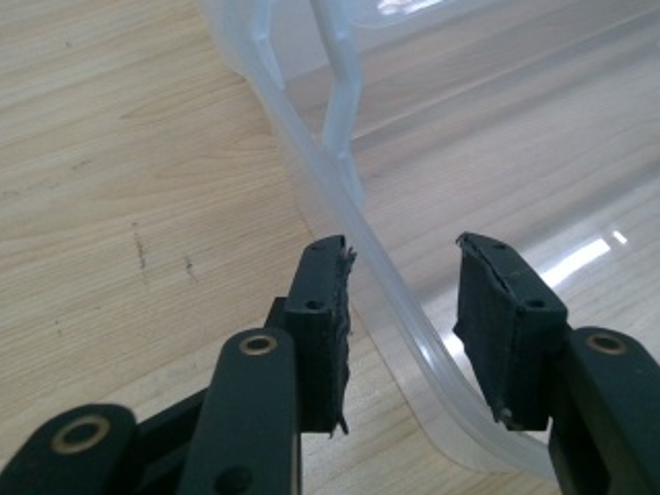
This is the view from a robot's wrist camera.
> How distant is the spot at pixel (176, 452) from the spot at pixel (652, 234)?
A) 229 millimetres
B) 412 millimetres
A)
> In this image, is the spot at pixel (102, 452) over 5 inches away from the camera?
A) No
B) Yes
A)
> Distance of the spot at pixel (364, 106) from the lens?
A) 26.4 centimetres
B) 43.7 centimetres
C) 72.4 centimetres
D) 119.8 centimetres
A)
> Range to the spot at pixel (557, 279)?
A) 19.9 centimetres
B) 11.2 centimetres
A)
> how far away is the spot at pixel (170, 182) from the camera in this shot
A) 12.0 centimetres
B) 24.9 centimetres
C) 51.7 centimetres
B)
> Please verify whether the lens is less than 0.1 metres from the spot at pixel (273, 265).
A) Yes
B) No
B)
